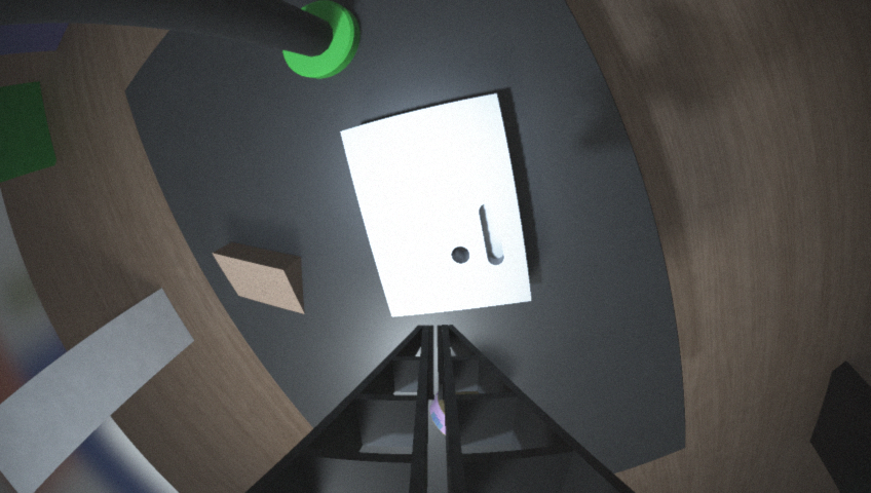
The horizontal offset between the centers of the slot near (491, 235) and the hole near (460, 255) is 3.7 cm.
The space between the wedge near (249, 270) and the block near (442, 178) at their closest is 12.3 cm.
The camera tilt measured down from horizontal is 67°.
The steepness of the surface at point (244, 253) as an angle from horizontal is 90°.
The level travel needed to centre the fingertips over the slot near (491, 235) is 4.3 cm.
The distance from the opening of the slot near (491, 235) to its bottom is 1.8 cm.
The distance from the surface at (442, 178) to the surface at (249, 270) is 28.4 cm.
